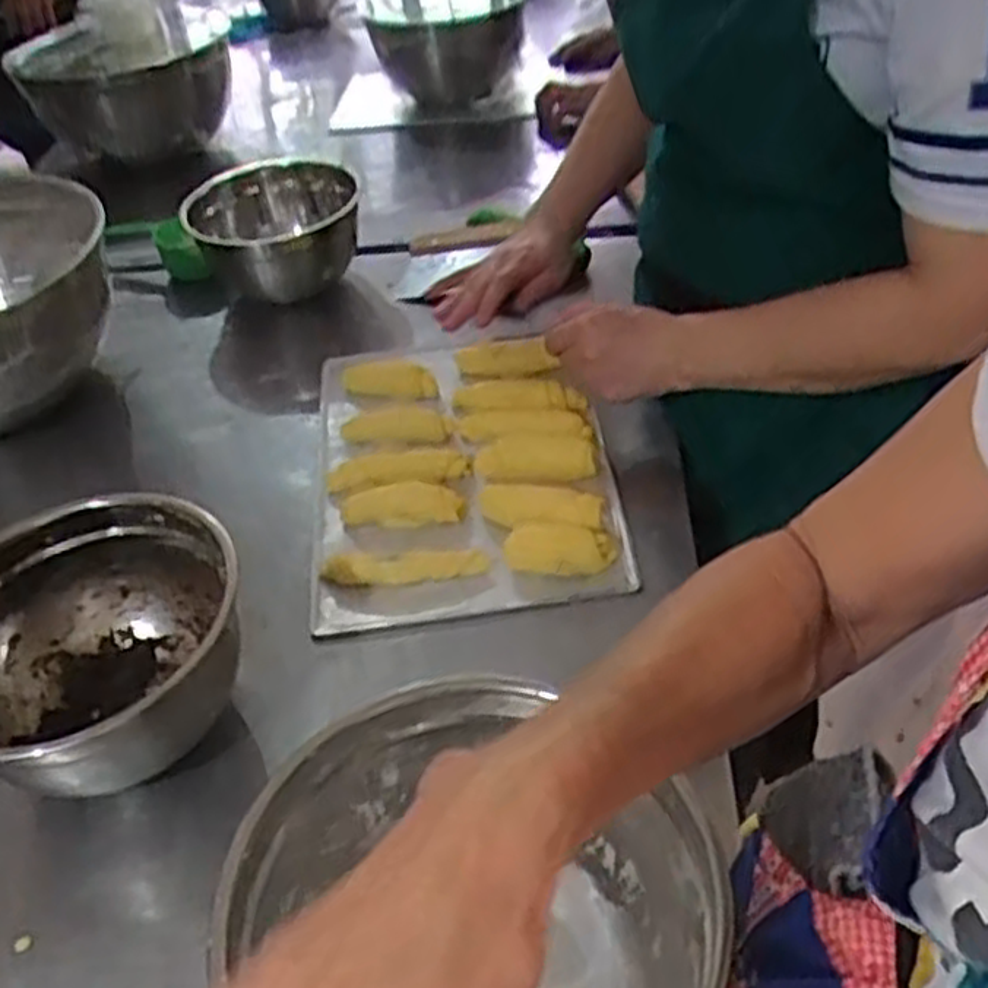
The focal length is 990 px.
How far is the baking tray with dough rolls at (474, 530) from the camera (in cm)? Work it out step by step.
Endpoints: (310, 580), (641, 580)
True size: about 28.7 cm
Apparent size = 641 - 310 = 331 px
Distance = focal length * true size / apparent size = 990 * 28.7 / 331 = 85.8 cm
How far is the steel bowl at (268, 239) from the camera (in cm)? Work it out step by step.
Endpoints: (178, 221), (358, 221)
True size: about 18.8 cm
Apparent size = 358 - 178 = 180 px
Distance = focal length * true size / apparent size = 990 * 18.8 / 180 = 103.4 cm
